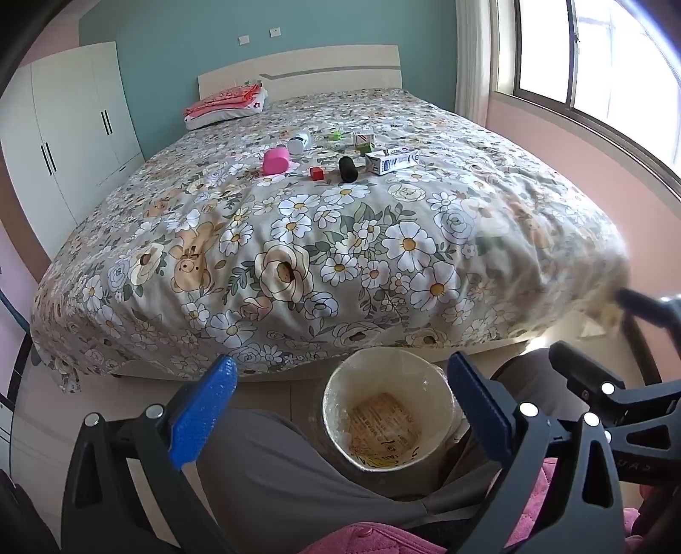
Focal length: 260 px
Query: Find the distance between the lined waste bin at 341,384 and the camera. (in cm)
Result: 51.4
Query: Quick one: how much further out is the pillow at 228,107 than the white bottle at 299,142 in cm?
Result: 83.2
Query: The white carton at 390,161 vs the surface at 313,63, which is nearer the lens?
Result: white carton at 390,161
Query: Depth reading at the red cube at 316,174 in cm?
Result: 50.0
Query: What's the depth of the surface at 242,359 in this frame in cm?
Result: 43.5
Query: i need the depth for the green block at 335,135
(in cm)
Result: 70.7
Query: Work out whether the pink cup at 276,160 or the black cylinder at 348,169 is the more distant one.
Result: pink cup
